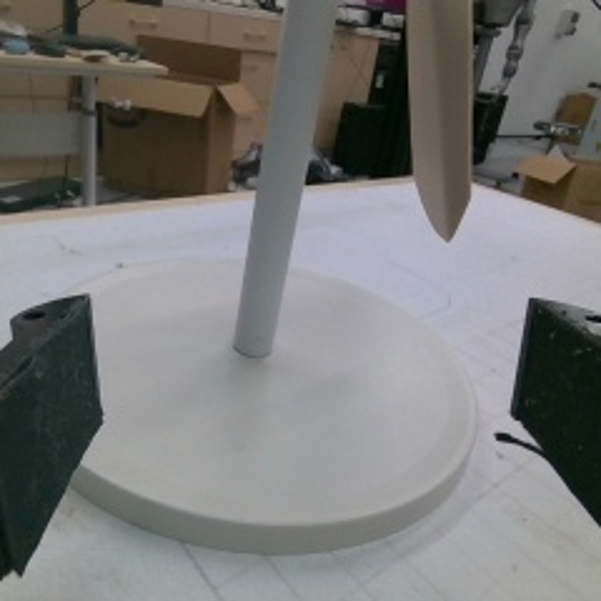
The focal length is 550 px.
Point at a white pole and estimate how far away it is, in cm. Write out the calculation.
Pixel: (299, 126)
Opposite edges: (262, 174), (304, 180)
Size in pixels = sqrt((304 - 262)^2 + (180 - 174)^2) = 42 px
Physical size ≈ 1.7 cm
Depth = focal length * physical size / size in pixels = 550 * 1.7 / 42 = 22.3 cm
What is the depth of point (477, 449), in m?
0.23
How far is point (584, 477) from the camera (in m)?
0.09
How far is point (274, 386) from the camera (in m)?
0.24
